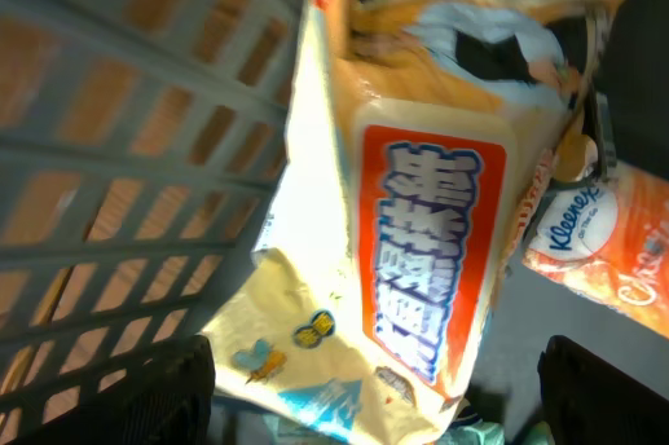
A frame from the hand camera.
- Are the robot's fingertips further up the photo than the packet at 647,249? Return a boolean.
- False
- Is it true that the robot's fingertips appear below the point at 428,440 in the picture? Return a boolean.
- False
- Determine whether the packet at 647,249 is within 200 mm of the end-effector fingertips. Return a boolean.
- True
